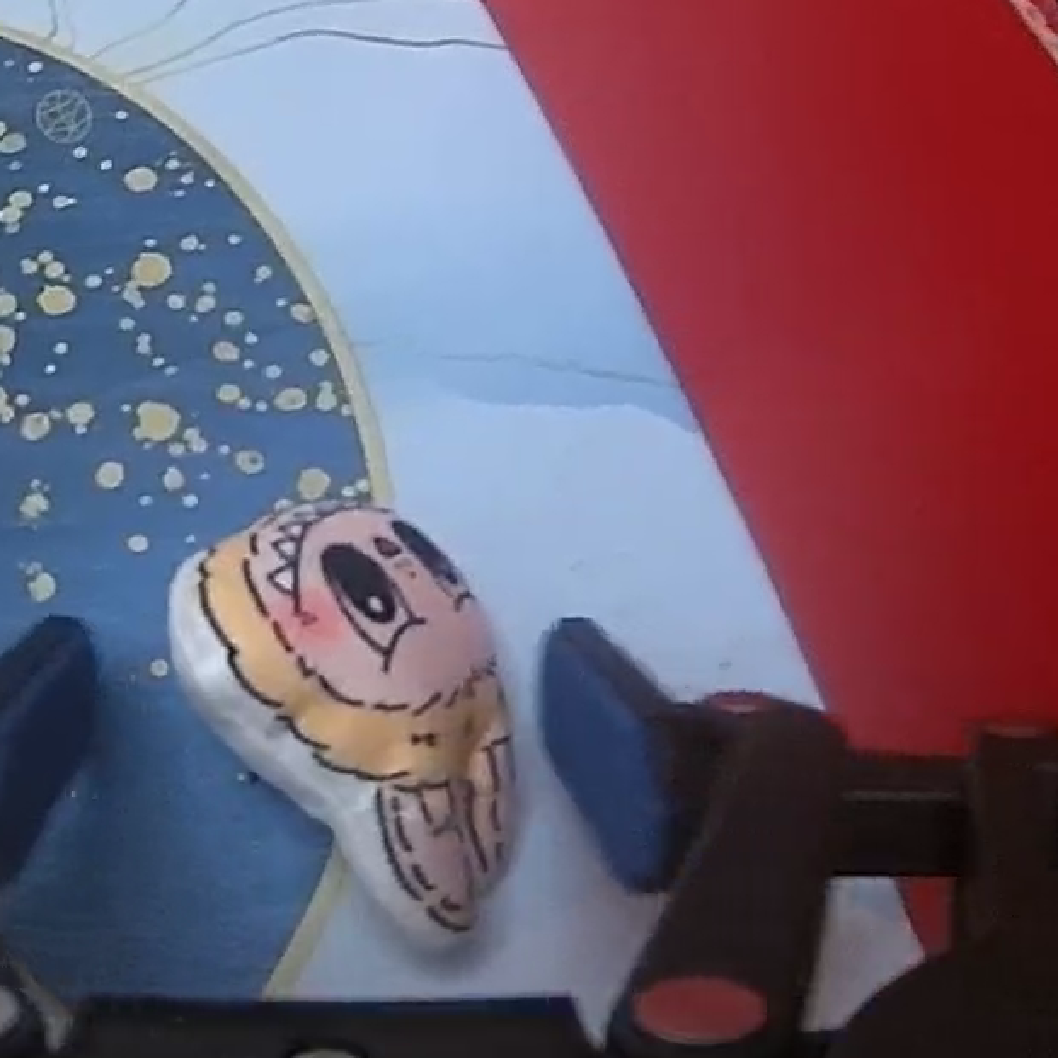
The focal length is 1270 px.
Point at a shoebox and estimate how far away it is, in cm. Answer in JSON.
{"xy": [956, 281], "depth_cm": 11.5}
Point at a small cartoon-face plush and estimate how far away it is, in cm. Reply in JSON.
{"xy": [360, 724], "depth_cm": 13.5}
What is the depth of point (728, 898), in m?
0.071
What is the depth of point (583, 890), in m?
0.149
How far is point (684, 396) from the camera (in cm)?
18.7
